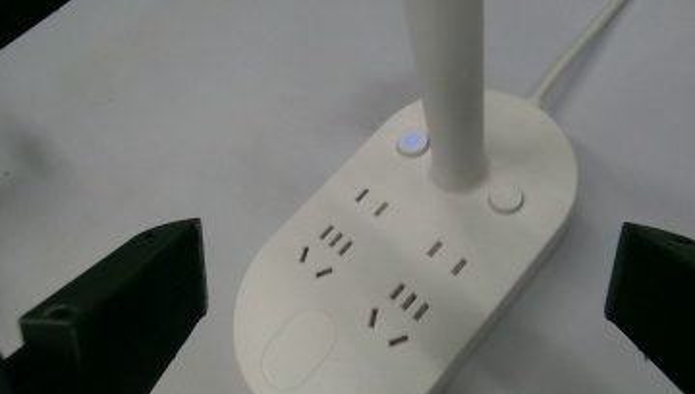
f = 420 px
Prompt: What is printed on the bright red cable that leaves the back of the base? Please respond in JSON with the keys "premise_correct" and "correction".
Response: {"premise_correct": false, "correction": "The cable leaving the back of the base is white, not bright red, and no printing is visible on it."}

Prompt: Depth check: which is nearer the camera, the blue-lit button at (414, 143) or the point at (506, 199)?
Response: the point at (506, 199)

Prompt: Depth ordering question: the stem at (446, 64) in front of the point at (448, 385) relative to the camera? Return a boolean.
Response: true

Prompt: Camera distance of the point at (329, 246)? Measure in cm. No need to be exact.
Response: 19 cm

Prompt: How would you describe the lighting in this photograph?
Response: The lighting is rather dim, giving the white surfaces a greyish appearance.

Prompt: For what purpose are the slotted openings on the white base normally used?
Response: They are normally used to plug in electrical devices so that they receive power.

